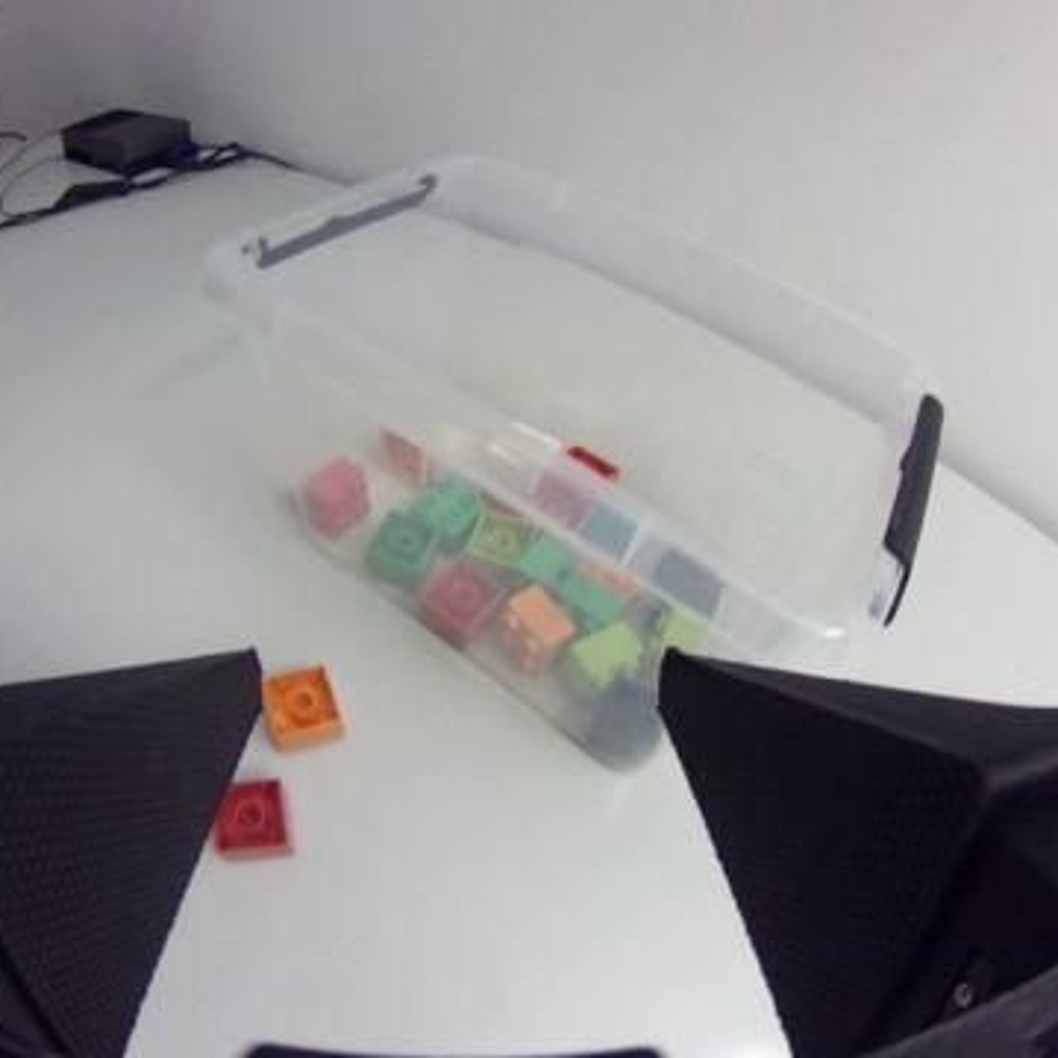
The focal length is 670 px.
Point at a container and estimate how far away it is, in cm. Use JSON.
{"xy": [598, 442], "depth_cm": 38.9}
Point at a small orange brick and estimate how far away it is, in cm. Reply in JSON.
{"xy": [298, 695], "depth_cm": 29.3}
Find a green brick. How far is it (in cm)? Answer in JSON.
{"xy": [401, 545], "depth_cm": 29.8}
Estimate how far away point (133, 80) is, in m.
0.902
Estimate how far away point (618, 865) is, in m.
0.264
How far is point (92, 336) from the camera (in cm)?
50.7
